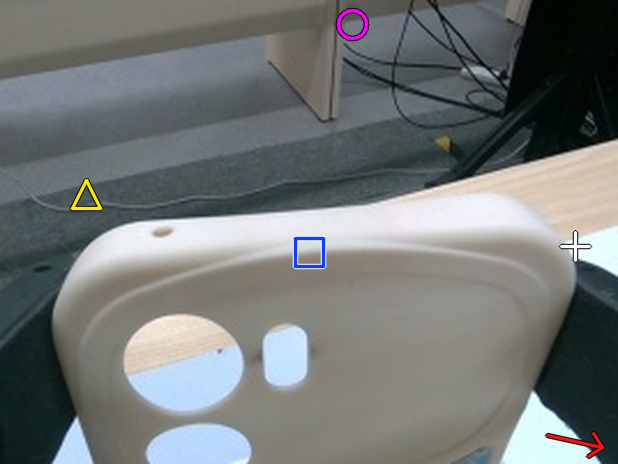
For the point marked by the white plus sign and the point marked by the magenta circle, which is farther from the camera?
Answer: The point marked by the magenta circle
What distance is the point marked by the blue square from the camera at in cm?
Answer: 7.2 cm
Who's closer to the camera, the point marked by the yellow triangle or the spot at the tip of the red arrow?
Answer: The spot at the tip of the red arrow
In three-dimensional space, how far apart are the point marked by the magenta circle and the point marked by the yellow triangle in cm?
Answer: 146.3 cm
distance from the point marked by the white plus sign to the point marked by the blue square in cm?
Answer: 30.7 cm
